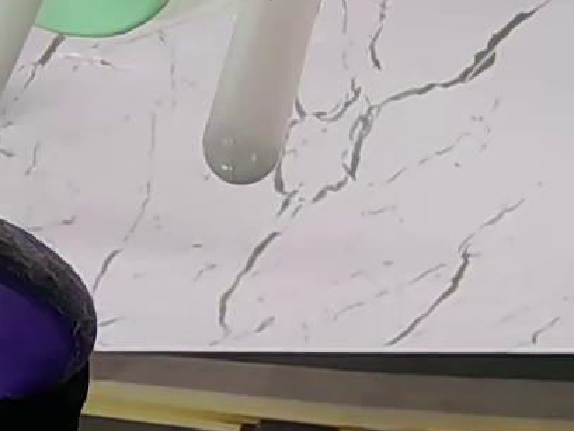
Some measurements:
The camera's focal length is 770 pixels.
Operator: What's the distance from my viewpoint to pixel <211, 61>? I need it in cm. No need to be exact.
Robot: 27 cm
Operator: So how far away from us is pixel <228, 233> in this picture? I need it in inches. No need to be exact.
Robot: 14 in
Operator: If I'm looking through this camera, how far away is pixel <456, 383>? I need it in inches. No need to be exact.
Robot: 26 in
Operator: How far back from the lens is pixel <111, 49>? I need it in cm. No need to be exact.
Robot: 27 cm
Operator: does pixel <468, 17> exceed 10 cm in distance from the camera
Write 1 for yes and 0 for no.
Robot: 1
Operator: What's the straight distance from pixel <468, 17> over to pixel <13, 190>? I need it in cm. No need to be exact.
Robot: 24 cm
